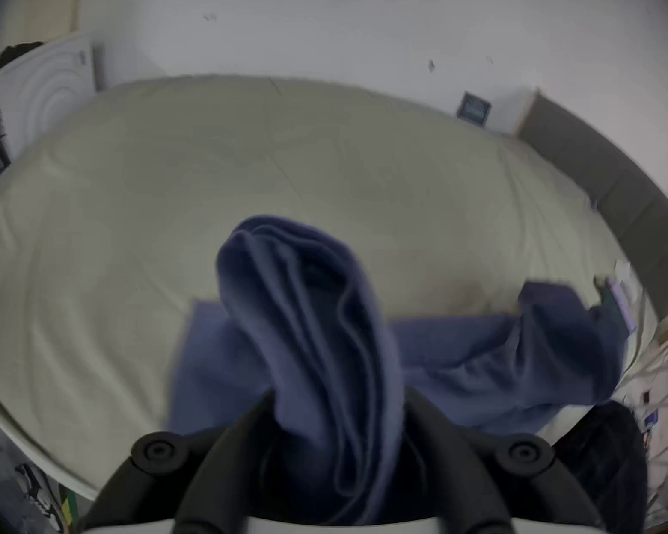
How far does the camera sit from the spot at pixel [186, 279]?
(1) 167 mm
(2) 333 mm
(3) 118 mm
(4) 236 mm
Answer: (1) 167 mm
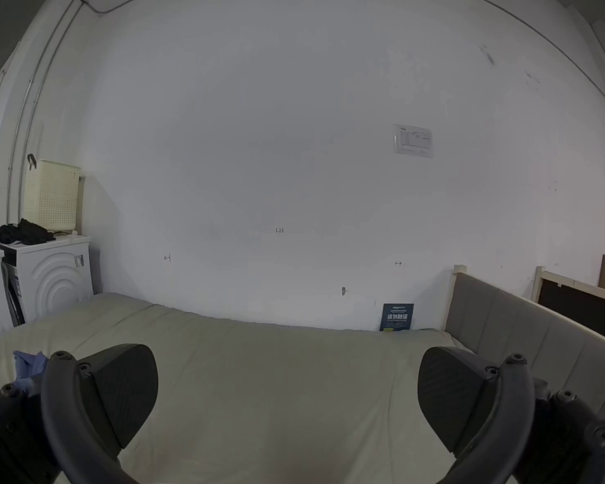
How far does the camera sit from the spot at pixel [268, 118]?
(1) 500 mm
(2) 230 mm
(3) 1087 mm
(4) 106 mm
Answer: (3) 1087 mm
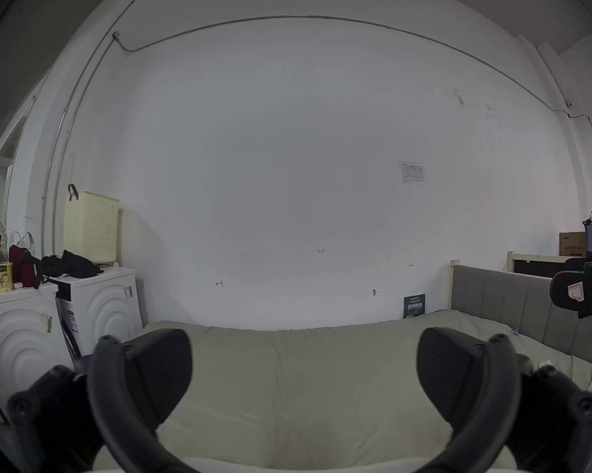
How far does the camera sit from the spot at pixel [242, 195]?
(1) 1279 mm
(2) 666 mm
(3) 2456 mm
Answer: (1) 1279 mm
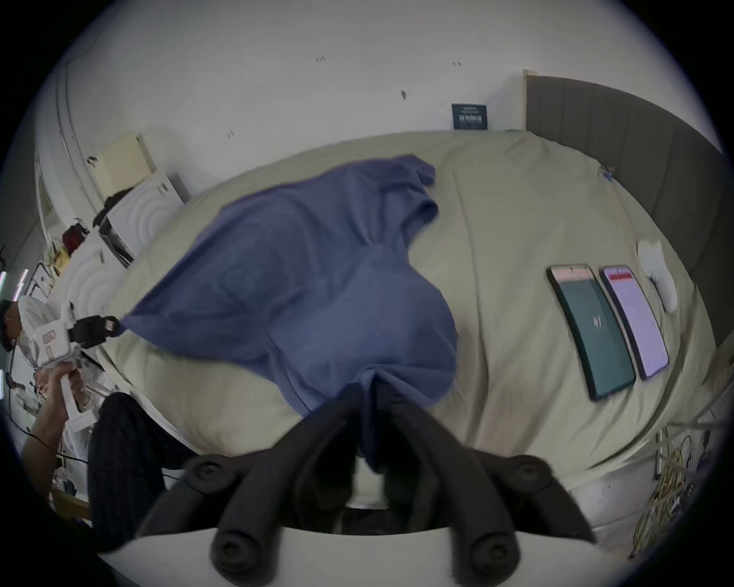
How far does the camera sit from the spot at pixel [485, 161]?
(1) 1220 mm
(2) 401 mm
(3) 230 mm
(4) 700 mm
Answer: (2) 401 mm
